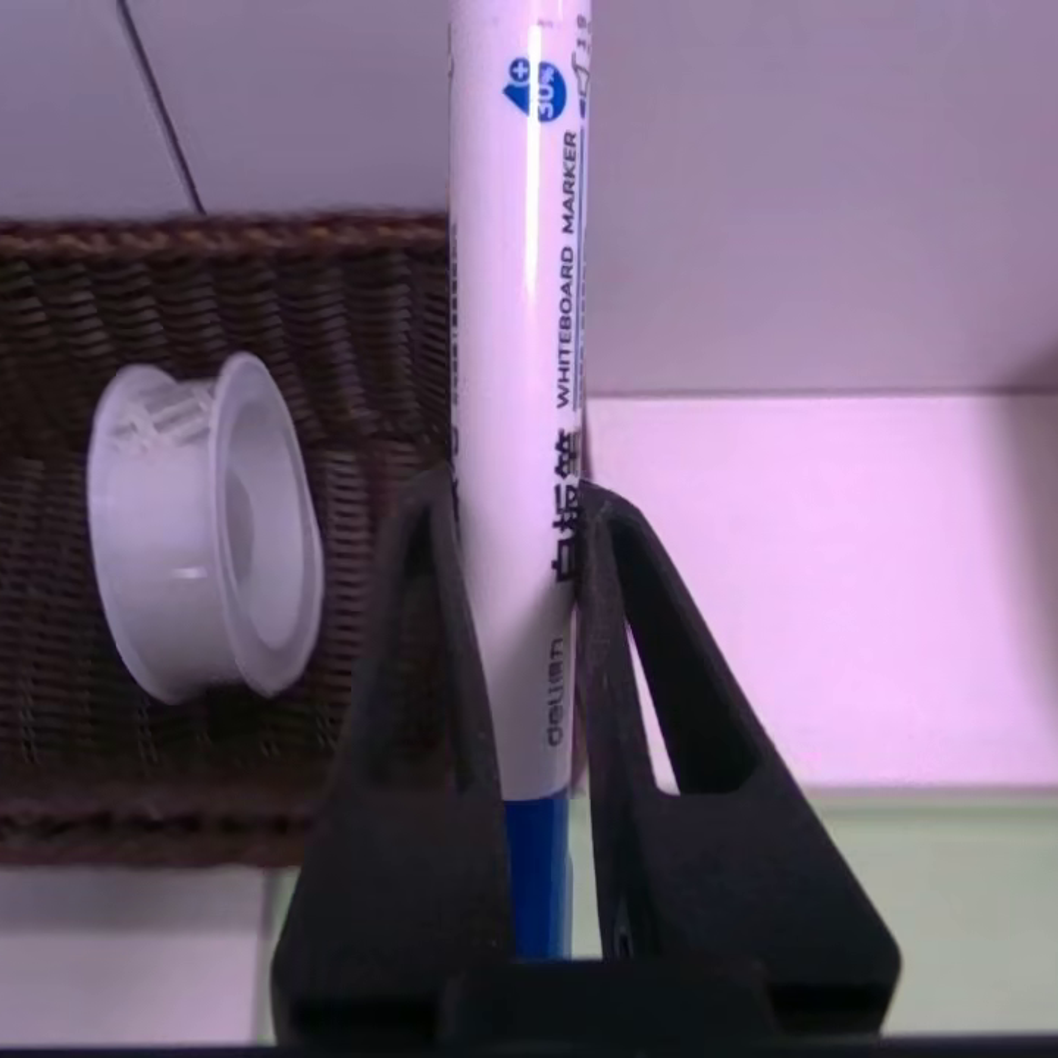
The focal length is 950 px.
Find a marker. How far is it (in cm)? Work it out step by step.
Pixel: (534, 509)
Edge pixels: (454, 479), (578, 479)
Apparent span = 578 - 454 = 124 px
True span ≈ 1.5 cm
Depth = focal length * true span / apparent span = 950 * 1.5 / 124 = 11.5 cm
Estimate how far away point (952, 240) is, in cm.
31.8
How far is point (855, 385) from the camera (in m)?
0.392
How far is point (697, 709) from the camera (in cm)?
9.4
